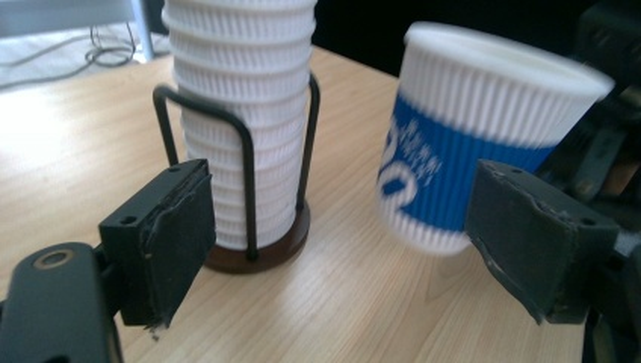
<question>What's the range from the camera to the spot at 150,273? Answer in inches. Digits only.</question>
<answer>2.7</answer>
<question>Along the viewing direction, how far away is the spot at 135,103? Answer in inches. Digits only.</question>
<answer>15.8</answer>
<question>Depth estimate for the spot at 418,300, please. Answer in inches. Digits only.</question>
<answer>9.6</answer>
<question>distance from camera to the spot at 201,209? Answer in inches. Digits only.</question>
<answer>3.6</answer>
